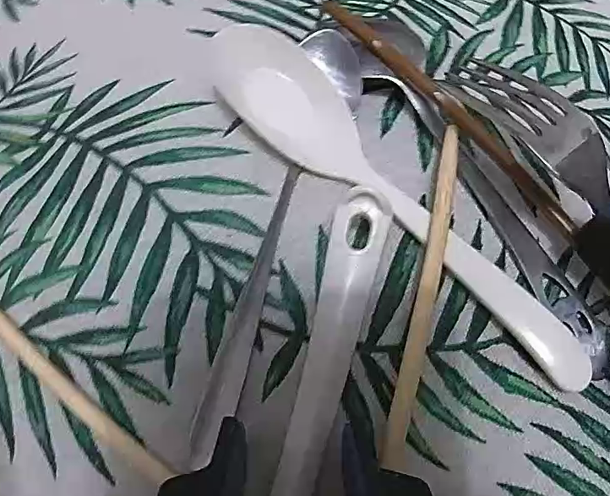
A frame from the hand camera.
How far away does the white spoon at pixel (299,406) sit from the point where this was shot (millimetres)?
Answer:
approximately 129 millimeters
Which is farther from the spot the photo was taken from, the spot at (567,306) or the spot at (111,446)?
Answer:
the spot at (567,306)
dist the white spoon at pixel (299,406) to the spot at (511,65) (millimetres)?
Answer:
approximately 160 millimeters
